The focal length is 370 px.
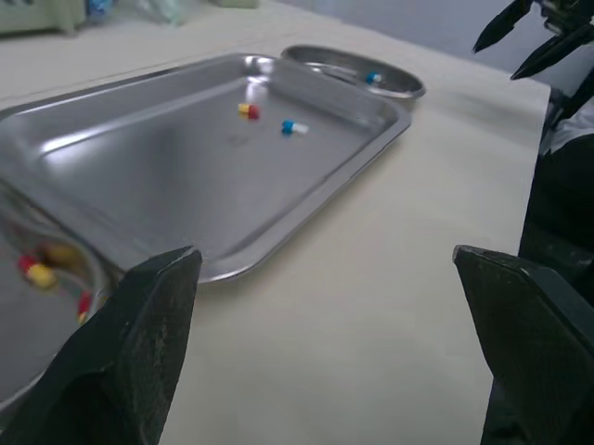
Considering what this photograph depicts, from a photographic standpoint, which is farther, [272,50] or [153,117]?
[272,50]

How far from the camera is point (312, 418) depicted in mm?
145

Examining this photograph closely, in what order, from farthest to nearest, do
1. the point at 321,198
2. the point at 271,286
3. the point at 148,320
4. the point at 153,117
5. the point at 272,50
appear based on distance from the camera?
the point at 272,50
the point at 153,117
the point at 321,198
the point at 271,286
the point at 148,320

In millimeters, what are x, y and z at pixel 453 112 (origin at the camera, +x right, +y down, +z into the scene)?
(186, -131, 437)

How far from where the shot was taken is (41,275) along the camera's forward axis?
0.164m

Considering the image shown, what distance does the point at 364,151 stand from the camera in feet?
0.936

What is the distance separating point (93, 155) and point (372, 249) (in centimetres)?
20.4

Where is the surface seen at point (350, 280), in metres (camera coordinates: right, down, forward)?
(0.029, 0.033, 0.205)

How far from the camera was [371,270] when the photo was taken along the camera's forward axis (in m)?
0.213

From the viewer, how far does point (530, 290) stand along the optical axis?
0.071m

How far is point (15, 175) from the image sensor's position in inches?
7.84

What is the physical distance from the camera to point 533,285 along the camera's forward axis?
0.070 meters

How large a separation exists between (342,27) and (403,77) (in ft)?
1.076

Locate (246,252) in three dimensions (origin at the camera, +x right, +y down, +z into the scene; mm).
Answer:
(-25, 15, 178)

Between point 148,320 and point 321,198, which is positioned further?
point 321,198

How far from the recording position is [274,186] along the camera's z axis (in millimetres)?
263

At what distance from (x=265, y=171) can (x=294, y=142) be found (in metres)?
0.057

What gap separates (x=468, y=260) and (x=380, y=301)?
10.7cm

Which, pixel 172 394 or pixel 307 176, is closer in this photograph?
pixel 172 394

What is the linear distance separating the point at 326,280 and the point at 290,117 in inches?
8.13

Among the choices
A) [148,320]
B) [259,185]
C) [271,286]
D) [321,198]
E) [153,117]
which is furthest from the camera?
[153,117]

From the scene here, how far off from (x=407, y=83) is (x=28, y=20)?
437 millimetres

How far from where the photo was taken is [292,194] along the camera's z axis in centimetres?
25.9
